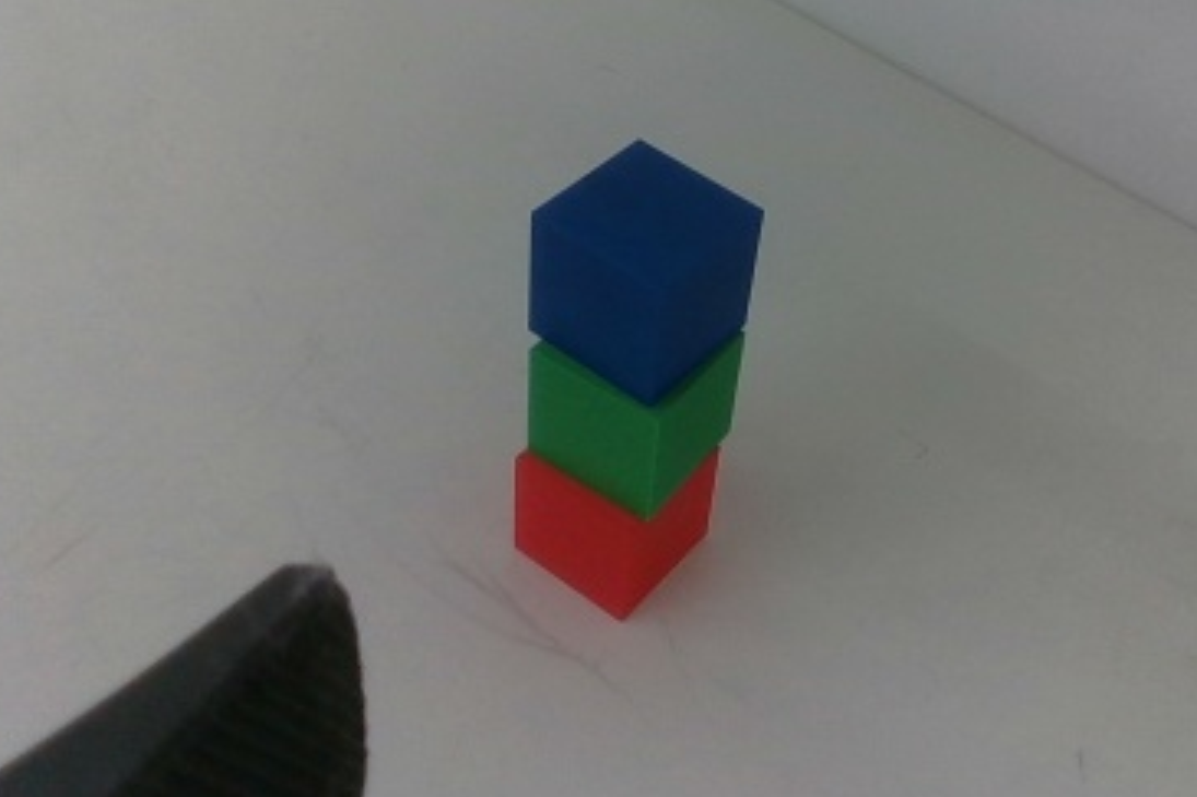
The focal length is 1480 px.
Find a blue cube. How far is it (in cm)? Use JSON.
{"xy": [647, 237], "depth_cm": 41.7}
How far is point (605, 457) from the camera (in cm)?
45.9
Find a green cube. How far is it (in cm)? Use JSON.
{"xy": [624, 447], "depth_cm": 44.9}
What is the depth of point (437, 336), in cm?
59.3
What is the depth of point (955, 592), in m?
0.531
